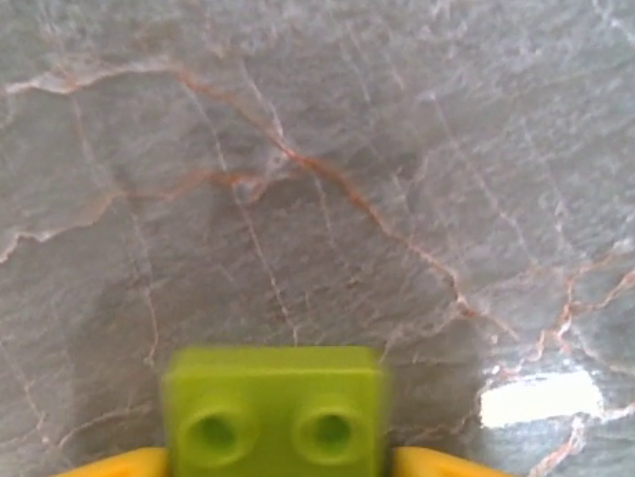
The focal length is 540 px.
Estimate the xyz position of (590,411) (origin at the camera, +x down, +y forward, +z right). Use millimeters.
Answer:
(29, 92, 46)

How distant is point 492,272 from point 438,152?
0.021 meters

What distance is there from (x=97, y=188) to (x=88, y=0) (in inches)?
1.02

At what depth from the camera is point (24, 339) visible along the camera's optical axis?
8.3cm

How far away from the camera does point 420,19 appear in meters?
0.078

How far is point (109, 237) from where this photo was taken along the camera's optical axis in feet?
0.266

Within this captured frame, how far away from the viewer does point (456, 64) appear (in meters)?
0.080

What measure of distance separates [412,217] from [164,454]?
54 millimetres

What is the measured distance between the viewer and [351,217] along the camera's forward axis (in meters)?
0.083

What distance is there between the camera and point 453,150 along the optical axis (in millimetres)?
82

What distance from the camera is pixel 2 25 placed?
0.244 ft

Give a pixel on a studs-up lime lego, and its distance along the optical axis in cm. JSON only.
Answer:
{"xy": [272, 470], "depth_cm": 7.8}

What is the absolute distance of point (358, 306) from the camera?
8.6 centimetres

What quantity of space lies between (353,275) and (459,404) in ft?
0.095

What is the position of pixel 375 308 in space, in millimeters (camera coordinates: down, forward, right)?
(11, 86, 9)
